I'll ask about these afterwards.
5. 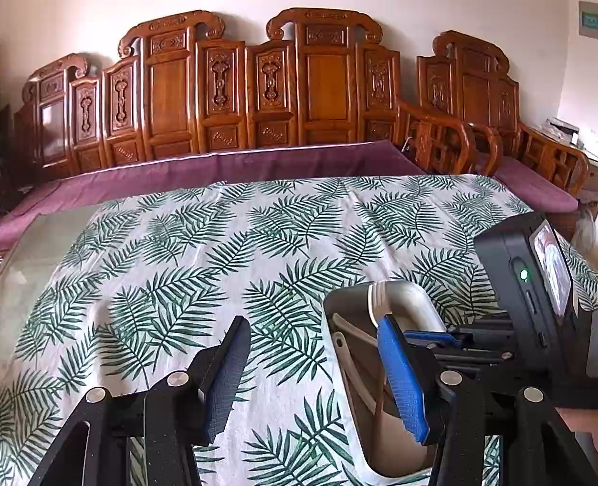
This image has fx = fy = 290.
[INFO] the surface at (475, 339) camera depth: 194 mm.
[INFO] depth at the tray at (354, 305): 336 mm.
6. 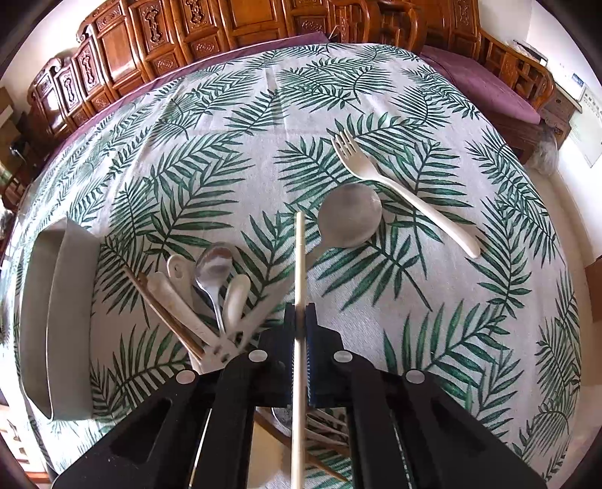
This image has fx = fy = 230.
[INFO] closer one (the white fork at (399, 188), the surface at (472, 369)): The surface at (472, 369).
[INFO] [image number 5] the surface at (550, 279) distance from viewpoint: 100 mm.
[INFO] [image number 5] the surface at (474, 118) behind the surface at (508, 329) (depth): 1075 mm.
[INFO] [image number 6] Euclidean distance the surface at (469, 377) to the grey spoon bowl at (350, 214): 145 mm.
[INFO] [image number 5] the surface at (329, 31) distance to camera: 1051 mm.
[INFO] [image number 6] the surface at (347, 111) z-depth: 221 mm.
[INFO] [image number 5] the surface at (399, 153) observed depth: 1136 mm.
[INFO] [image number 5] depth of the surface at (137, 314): 352 mm.
